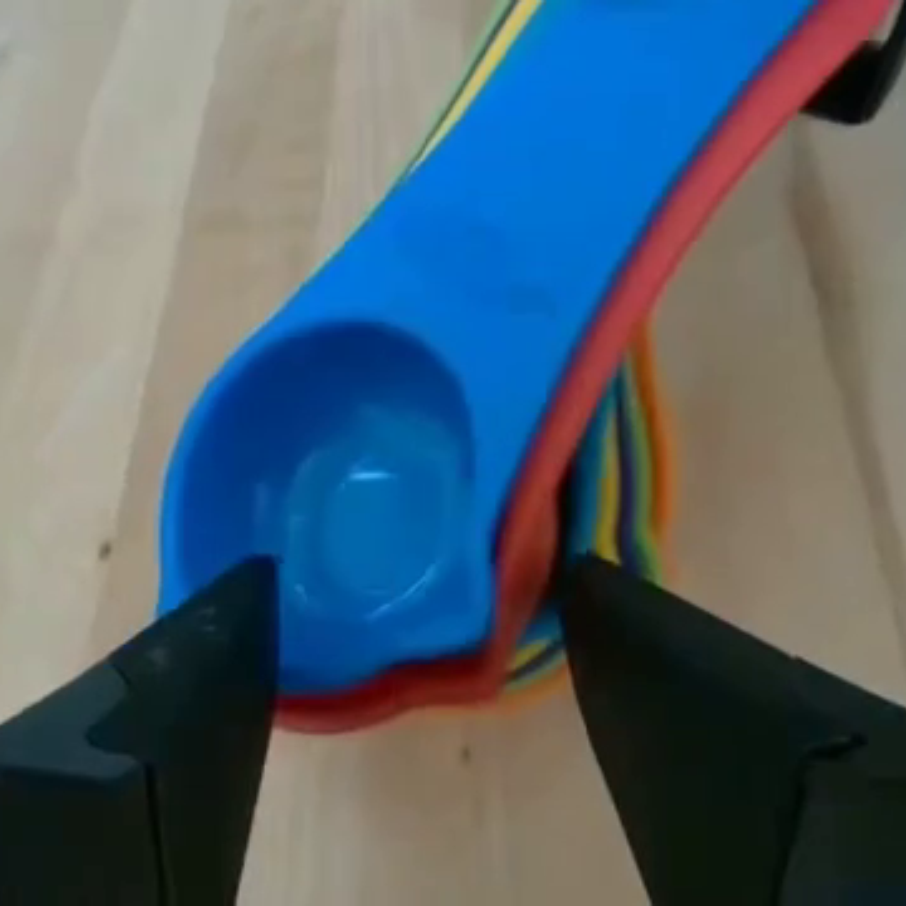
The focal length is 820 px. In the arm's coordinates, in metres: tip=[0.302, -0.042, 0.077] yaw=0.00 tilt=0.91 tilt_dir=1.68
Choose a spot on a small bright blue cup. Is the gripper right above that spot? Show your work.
Small bright blue cup: at (341, 529)
Where the gripper would land: (450, 741)
Gap right in the image: about -0.011 m
Gap up in the image: about 0.011 m
Image right, in the arm's axes = (cos(yaw), sin(yaw)) = (cos(0.00), sin(0.00)) = (1.000, 0.000)
Image up, in the arm's axes = (-sin(yaw), cos(yaw)) = (0.000, 1.000)
Move = gap right * image right + gap up * image up = -0.011 * (1.000, 0.000) + 0.011 * (0.000, 1.000) = (-0.011, 0.011) m
Goal = tip + move = (0.302, -0.042) + (-0.011, 0.011) = (0.291, -0.031) m
Length of the move = sqrt((-0.011)^2 + 0.011^2) = 0.016 m
Lined up (within 0.02 m)? 0.016 < 0.02, so yes
